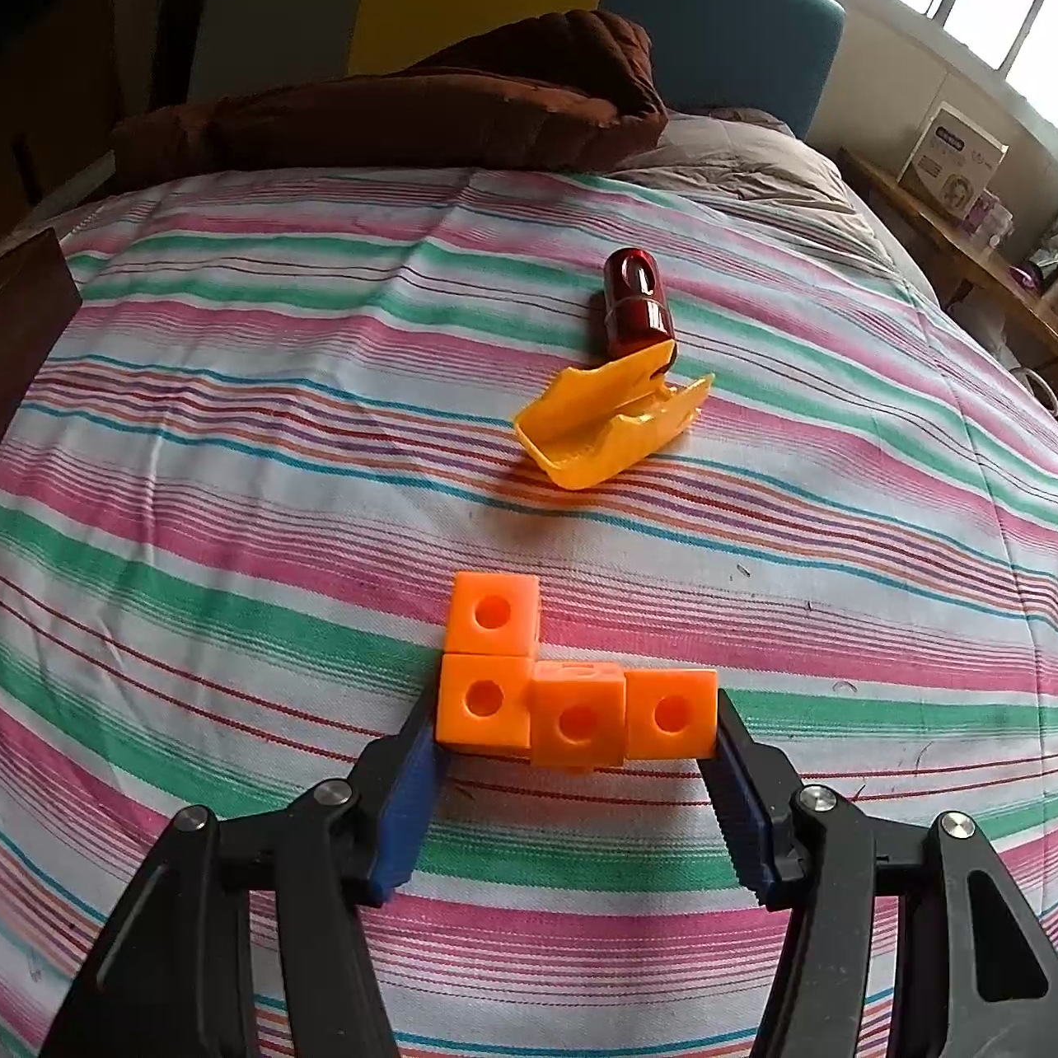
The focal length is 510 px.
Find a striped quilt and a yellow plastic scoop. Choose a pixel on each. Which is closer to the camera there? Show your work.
Striped quilt: at (241, 487), depth: about 12.9 cm
Yellow plastic scoop: at (579, 409), depth: about 15.1 cm
Compare the depths: 12.9 < 15.1
Closer: striped quilt
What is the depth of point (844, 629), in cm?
15.2
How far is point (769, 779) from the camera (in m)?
0.081
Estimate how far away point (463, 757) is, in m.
0.112
